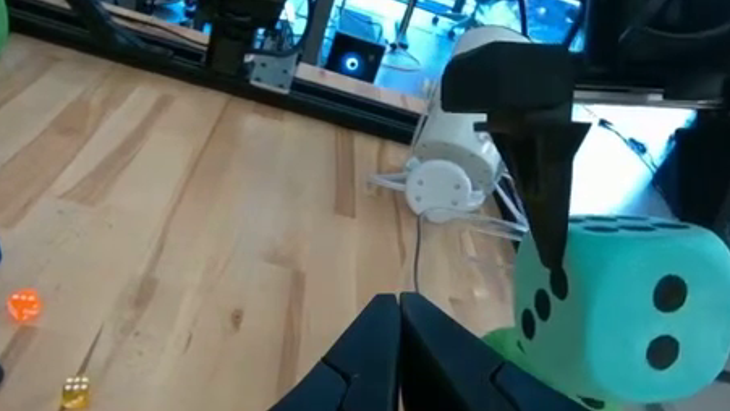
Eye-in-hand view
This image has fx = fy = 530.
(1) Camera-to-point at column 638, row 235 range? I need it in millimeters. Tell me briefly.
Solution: Its depth is about 245 millimeters.
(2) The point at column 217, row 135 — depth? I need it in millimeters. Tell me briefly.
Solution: It's roughly 579 millimeters from the lens.
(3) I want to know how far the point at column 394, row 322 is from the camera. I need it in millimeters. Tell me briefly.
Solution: Depth: 89 millimeters.
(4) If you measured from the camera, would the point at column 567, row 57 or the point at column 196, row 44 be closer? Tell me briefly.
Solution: The point at column 567, row 57 is in front.
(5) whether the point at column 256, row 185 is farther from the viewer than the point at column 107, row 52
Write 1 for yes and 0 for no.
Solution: 0
